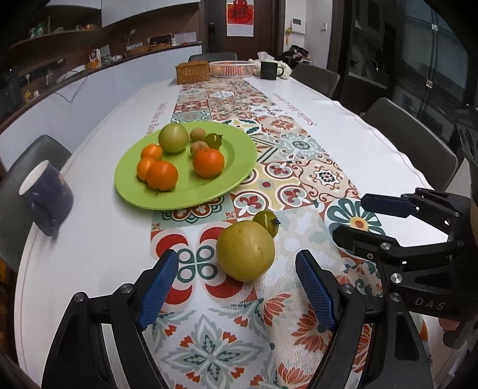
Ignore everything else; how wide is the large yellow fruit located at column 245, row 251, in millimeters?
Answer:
Roughly 47 millimeters.
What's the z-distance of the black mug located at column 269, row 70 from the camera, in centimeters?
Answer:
That's 71.4 centimeters.
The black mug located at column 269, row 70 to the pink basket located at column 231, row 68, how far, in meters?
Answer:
Around 0.189 meters, point to point.
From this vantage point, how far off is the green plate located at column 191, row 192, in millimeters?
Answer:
It's 212 millimeters away.
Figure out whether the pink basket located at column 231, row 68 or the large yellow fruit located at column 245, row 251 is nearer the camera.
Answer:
the large yellow fruit
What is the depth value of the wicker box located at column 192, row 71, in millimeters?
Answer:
Depth: 679 millimeters.
